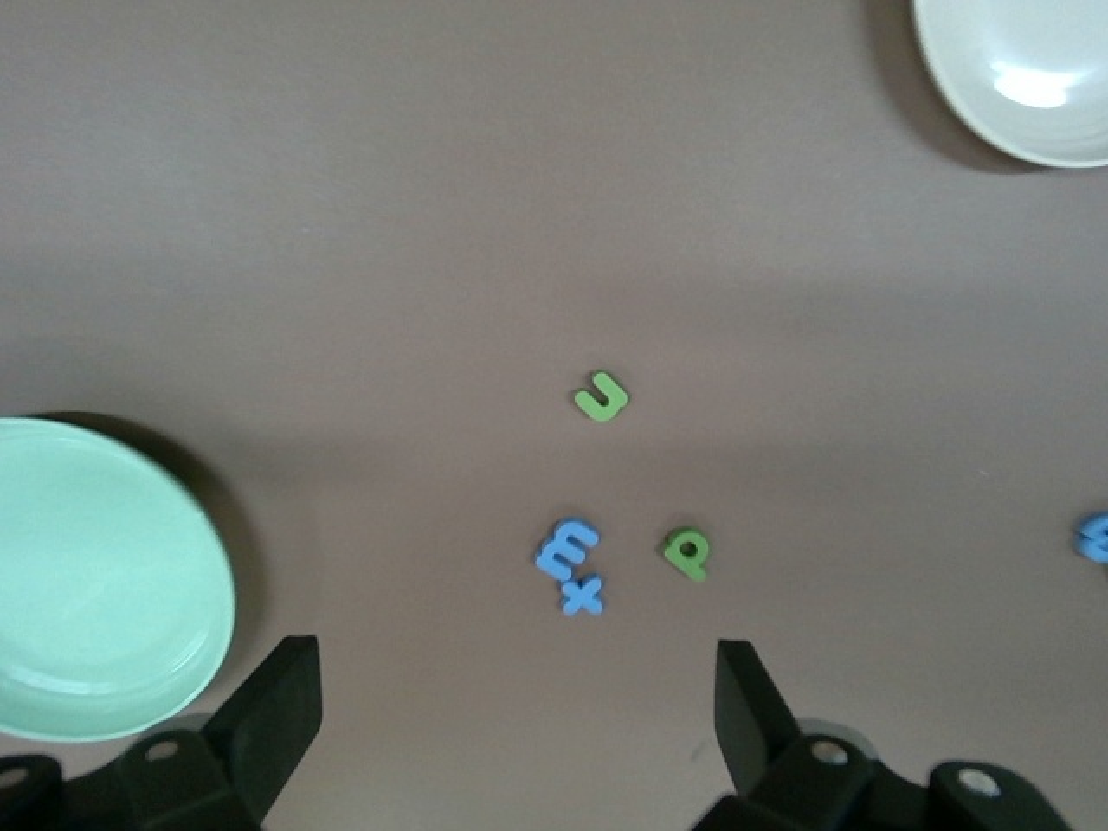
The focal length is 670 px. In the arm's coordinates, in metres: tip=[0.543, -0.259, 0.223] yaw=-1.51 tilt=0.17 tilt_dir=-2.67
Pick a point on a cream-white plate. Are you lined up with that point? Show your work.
Cream-white plate: pixel (1017, 64)
Where the gripper would land: (514, 437)
Offset right in the picture ≈ 0.258 m
Offset up in the picture ≈ 0.190 m
Picture right, in the arm's axes = (cos(yaw), sin(yaw)) = (cos(-1.51), sin(-1.51)) = (0.061, -0.998)
Picture up, in the arm's axes = (-sin(yaw), cos(yaw)) = (0.998, 0.061)
Move = offset right * picture right + offset up * picture up = 0.258 * (0.061, -0.998) + 0.190 * (0.998, 0.061) = (0.205, -0.246) m
Target = tip + move = (0.543, -0.259) + (0.205, -0.246) = (0.748, -0.505) m
Length of the move = sqrt(0.205^2 + (-0.246)^2) = 0.320 m
Lined up (within 0.02 m)? 0.320 >= 0.02, so no
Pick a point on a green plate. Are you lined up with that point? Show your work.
Green plate: pixel (116, 587)
Where the gripper would land: (514, 437)
Offset right in the picture ≈ -0.235 m
Offset up in the picture ≈ -0.082 m
Picture right, in the arm's axes = (cos(yaw), sin(yaw)) = (cos(-1.51), sin(-1.51)) = (0.061, -0.998)
Picture up, in the arm's axes = (-sin(yaw), cos(yaw)) = (0.998, 0.061)
Move = offset right * picture right + offset up * picture up = -0.235 * (0.061, -0.998) + (-0.082) * (0.998, 0.061) = (-0.096, 0.230) m
Target = tip + move = (0.543, -0.259) + (-0.096, 0.230) = (0.447, -0.029) m
Length of the move = sqrt((-0.096)^2 + 0.230^2) = 0.249 m
Lined up (within 0.02 m)? 0.249 >= 0.02, so no
